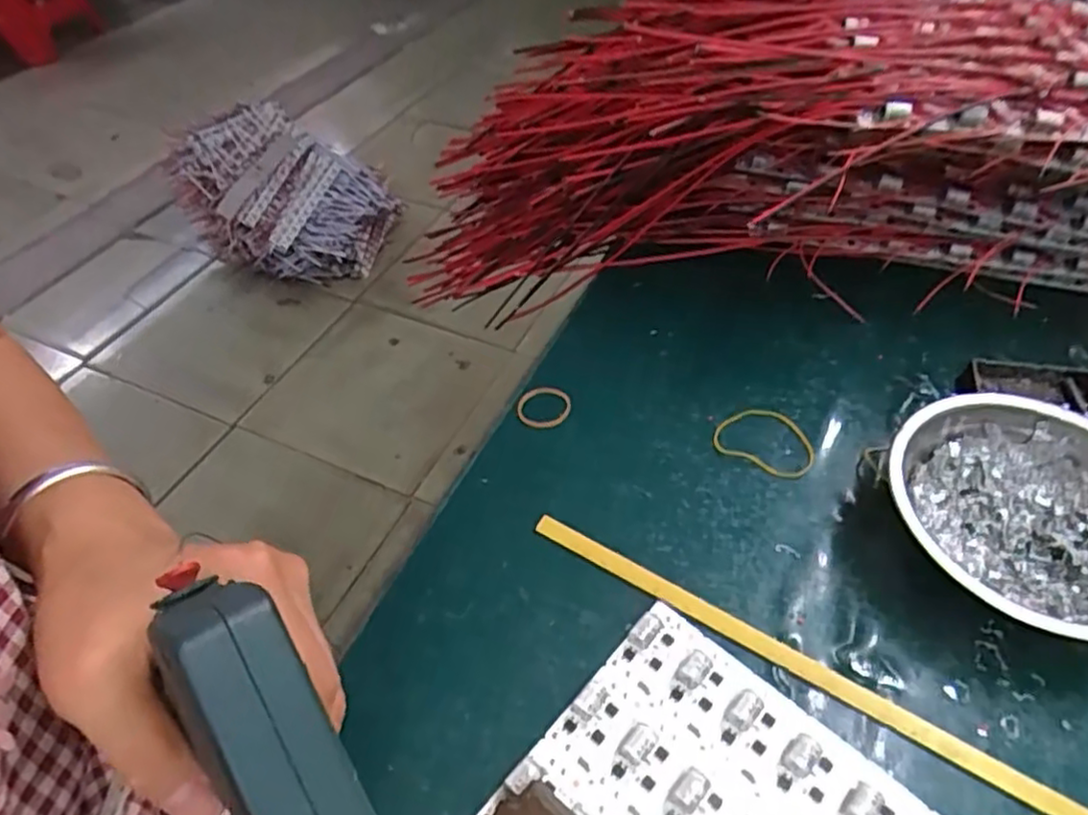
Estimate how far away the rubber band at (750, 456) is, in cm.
38.3
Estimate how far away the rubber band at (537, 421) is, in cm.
40.0
